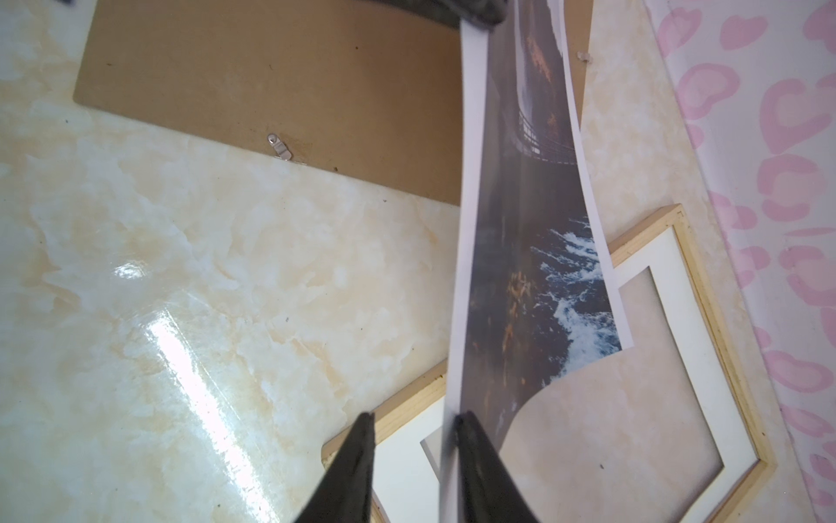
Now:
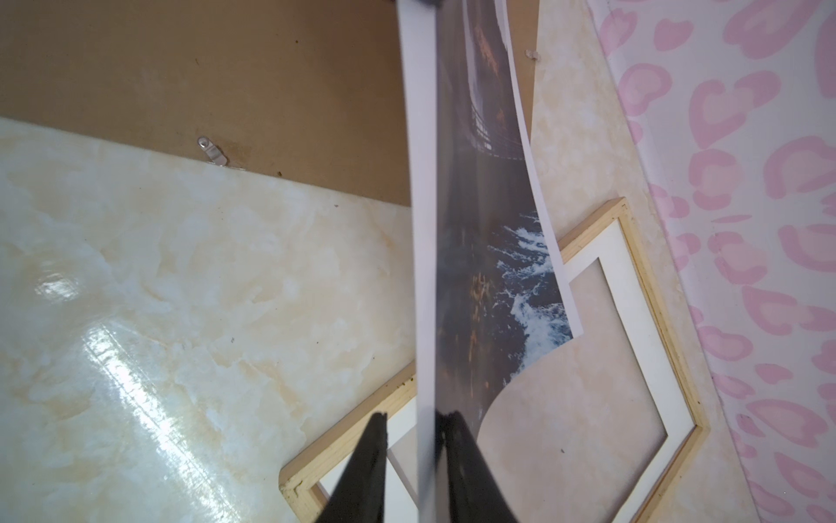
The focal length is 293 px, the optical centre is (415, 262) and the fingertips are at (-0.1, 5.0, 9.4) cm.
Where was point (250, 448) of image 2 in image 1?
[297, 422]
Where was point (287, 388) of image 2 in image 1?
[332, 369]
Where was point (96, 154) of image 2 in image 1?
[185, 147]
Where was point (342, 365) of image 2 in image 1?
[382, 352]
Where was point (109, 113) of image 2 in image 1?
[198, 112]
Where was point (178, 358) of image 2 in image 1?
[240, 332]
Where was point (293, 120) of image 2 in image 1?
[350, 120]
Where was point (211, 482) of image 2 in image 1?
[261, 448]
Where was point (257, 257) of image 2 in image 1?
[312, 245]
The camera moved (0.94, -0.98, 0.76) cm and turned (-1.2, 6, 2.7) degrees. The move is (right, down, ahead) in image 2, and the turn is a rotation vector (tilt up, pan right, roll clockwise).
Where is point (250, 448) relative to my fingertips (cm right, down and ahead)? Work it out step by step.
In image 1: (297, 422)
Lens distortion: small
Corrected for the turn = (297, 422) rotated by (1.2, -6, -2.7) degrees = (269, 428)
Parallax in y = 428 − 448 = -20 px
Pixels from centre = 428 − 262 = 166 px
Depth = (focal length × move down − pixels from centre × move ahead) ÷ parallax = (293 × (-0.98) − 166 × 0.76) ÷ (-20) = (-287.14 − 126.16) ÷ (-20) = -413.3 ÷ (-20) = 20.7 cm
Right of the camera ≈ -11.7 cm
Down from the camera ≈ 12.3 cm
From the fingertips = (right, down, depth) − fingertips = (-11.7, 12.3, 20.7) − (-0.1, 5.0, 9.4) = (-11.6, 7.3, 11.3) cm
Would the fingertips close on that exact spot? no
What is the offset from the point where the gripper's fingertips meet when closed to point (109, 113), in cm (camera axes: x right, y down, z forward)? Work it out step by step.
In image 1: (198, 112)
Lens distortion: small
Corrected for the turn = (198, 112) rotated by (1.2, -6, -2.7) degrees = (135, 102)
Parallax in x = 135 − 109 = 26 px
Pixels from centre = 135 − 415 = -280 px
Depth = (focal length × move right − pixels from centre × move ahead) ÷ parallax = (293 × 0.94 − (-280) × 0.76) ÷ 26 = (275.42 − (-212.8)) ÷ 26 = 488.22 ÷ 26 = 18.8 cm
Right of the camera ≈ -19.7 cm
Down from the camera ≈ -9.0 cm
From the fingertips = (right, down, depth) − fingertips = (-19.7, -9.0, 18.8) − (-0.1, 5.0, 9.4) = (-19.6, -14.0, 9.4) cm
Would the fingertips close on that exact spot? no
